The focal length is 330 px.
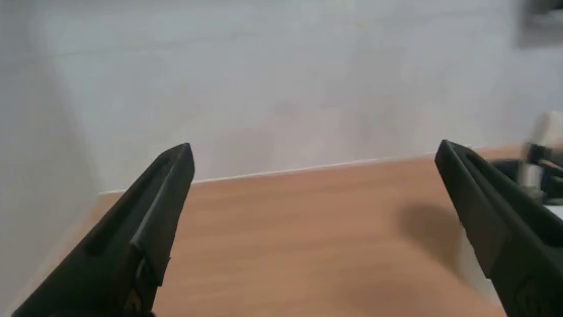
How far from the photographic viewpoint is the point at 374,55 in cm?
87.9

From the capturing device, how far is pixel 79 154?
2.978ft

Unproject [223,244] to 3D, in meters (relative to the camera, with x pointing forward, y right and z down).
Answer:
(0.723, -0.129, 0.190)

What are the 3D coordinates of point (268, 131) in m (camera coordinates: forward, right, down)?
(0.953, -0.037, -0.078)

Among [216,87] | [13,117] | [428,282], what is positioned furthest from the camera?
[216,87]

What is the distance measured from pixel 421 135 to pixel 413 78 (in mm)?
185

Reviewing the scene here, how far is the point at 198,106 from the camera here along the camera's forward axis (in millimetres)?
904

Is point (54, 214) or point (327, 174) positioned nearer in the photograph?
point (54, 214)

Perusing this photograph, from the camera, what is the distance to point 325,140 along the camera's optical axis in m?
0.983

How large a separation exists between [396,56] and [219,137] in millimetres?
538

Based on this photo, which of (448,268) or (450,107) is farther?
(450,107)

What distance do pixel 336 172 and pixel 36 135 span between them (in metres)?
0.763

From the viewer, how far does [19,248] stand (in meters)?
0.674

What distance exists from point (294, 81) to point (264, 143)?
0.198 metres

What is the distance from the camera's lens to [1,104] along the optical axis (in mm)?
680

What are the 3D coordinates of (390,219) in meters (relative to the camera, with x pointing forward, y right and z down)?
(0.748, 0.251, 0.141)

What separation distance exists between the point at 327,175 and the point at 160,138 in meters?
0.489

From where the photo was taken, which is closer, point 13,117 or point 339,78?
point 13,117

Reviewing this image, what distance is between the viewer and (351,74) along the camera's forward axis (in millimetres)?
898

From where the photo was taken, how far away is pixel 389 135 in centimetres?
99.3

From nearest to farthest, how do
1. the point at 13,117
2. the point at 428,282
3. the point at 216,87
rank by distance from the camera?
1. the point at 428,282
2. the point at 13,117
3. the point at 216,87

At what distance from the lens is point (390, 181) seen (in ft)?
2.972

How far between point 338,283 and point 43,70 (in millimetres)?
841
